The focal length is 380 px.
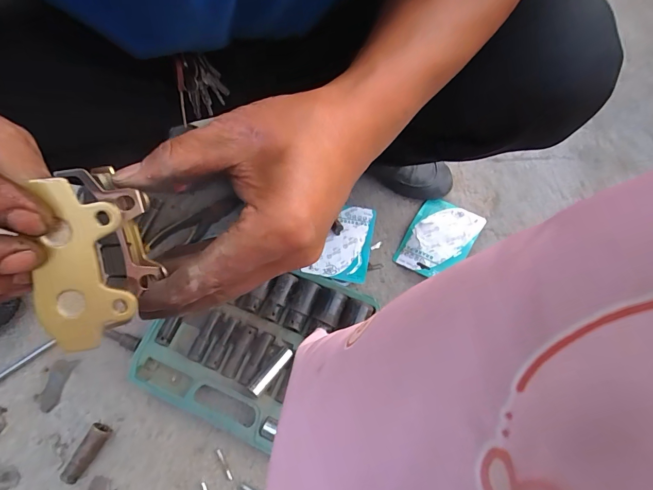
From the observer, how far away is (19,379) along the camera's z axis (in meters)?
0.581

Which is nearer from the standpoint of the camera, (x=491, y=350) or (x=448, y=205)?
(x=491, y=350)

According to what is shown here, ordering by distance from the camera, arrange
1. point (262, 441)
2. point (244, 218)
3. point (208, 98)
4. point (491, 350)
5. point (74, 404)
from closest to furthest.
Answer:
point (491, 350) < point (244, 218) < point (208, 98) < point (262, 441) < point (74, 404)

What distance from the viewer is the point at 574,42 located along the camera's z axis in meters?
0.305

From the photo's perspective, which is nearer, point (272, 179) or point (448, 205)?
point (272, 179)

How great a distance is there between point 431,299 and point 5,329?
755 millimetres

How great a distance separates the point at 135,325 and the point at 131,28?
1.608 ft

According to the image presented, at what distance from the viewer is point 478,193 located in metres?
0.663

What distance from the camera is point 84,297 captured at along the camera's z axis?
6.62 inches

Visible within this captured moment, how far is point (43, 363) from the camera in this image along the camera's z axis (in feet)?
1.929

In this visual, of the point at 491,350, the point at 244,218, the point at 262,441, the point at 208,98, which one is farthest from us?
the point at 262,441

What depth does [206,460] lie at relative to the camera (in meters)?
0.537

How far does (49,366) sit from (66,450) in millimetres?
128

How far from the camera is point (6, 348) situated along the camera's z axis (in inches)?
23.62

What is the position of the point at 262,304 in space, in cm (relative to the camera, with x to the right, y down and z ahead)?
(-10.0, 9.3, 58.5)

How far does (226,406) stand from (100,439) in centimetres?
18.2

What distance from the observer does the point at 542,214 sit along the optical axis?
0.643 m

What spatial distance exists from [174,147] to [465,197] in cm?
57.8

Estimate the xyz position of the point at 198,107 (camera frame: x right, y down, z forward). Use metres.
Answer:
(-0.152, -0.163, 0.444)

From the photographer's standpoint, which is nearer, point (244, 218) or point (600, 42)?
point (244, 218)

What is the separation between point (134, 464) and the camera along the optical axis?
53.8cm

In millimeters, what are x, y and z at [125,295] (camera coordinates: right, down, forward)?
(-91, 23, 170)

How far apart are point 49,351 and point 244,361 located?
1.033ft
